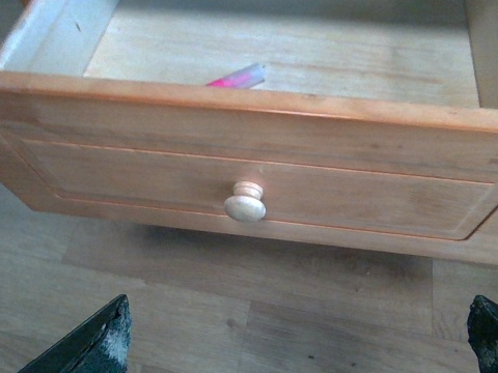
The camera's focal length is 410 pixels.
### Would a 0.4 metres advance of the TCP along its approach vector fall short of the pink marker at x=237, y=76? (Y/N)
N

### So is the pink marker at x=237, y=76 left of the fingers, or right of them?
left

